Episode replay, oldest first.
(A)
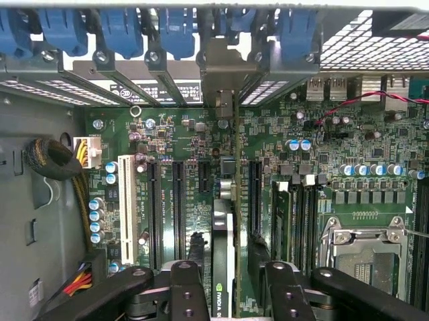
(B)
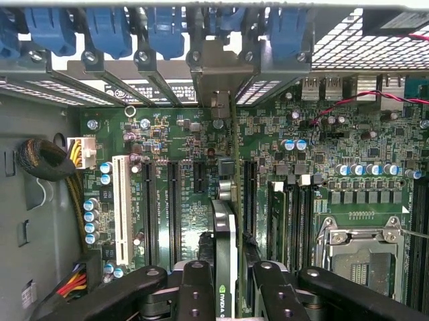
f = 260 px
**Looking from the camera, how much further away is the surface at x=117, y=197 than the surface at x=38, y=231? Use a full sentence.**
Compared with the surface at x=38, y=231, the surface at x=117, y=197 is farther from the lens by 35 mm.

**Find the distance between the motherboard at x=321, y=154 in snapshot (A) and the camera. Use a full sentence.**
From the look of it, the motherboard at x=321, y=154 in snapshot (A) is 217 mm from the camera.

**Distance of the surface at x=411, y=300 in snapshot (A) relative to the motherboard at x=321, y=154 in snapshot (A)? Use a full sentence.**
A string stretched from the motherboard at x=321, y=154 in snapshot (A) to the surface at x=411, y=300 in snapshot (A) would measure 154 mm.

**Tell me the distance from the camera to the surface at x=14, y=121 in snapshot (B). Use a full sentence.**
The camera is separated from the surface at x=14, y=121 in snapshot (B) by 148 mm.

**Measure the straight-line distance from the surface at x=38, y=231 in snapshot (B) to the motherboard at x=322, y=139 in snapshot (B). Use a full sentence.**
The surface at x=38, y=231 in snapshot (B) and the motherboard at x=322, y=139 in snapshot (B) are 217 mm apart.

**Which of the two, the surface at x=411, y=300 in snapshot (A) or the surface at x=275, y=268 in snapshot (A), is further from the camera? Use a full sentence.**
Of the surface at x=411, y=300 in snapshot (A) and the surface at x=275, y=268 in snapshot (A), the camera is farther from the surface at x=411, y=300 in snapshot (A).

